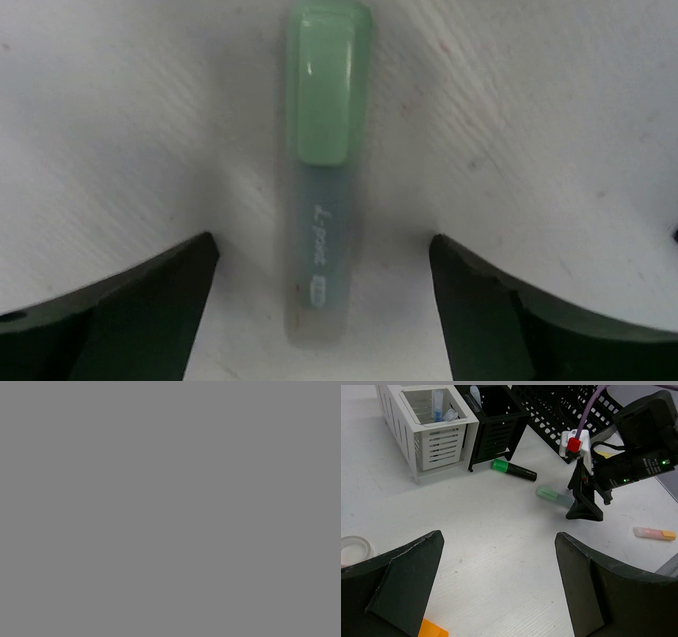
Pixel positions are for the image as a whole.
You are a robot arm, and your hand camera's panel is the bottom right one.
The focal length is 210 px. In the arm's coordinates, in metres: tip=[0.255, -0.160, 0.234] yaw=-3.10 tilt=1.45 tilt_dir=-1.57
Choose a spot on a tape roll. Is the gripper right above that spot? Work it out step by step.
Tape roll: at (352, 549)
Spot straight below the gripper: (460, 592)
Gap right in the image ≈ -0.170 m
Gap up in the image ≈ 0.051 m
Image right, in the arm's axes = (cos(yaw), sin(yaw)) = (cos(-3.10), sin(-3.10)) = (-0.999, -0.042)
Image up, in the arm's axes = (-sin(yaw), cos(yaw)) = (0.042, -0.999)
Move = gap right · image right + gap up · image up = -0.170 · (-0.999, -0.042) + 0.051 · (0.042, -0.999) = (0.172, -0.044) m
New position = tip + move = (0.255, -0.160) + (0.172, -0.044) = (0.427, -0.204) m
Distance to move = √(0.172² + (-0.044)²) = 0.178 m
Lined up (within 0.02 m)? 0.178 ≥ 0.02, so no
